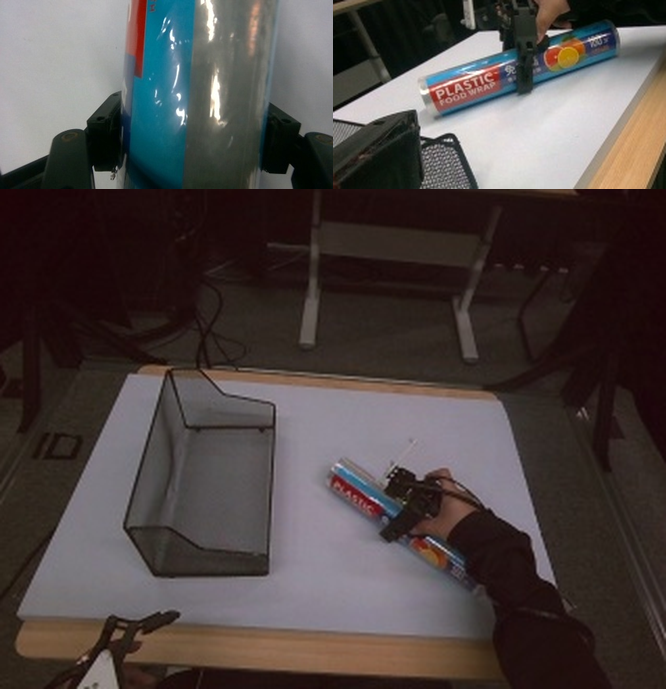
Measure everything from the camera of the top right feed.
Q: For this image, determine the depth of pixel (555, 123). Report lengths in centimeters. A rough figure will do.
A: 36 centimeters.
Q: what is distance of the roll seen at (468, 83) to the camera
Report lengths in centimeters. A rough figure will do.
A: Maybe 43 centimeters.
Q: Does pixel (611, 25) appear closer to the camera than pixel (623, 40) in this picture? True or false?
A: True
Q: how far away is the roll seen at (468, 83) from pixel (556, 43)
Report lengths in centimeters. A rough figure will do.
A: They're about 14 centimeters apart.
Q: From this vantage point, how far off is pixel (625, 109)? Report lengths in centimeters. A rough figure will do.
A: 34 centimeters.
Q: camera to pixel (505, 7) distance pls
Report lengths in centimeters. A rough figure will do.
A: Depth: 41 centimeters.
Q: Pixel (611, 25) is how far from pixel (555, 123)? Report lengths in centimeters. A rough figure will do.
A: Approximately 20 centimeters.
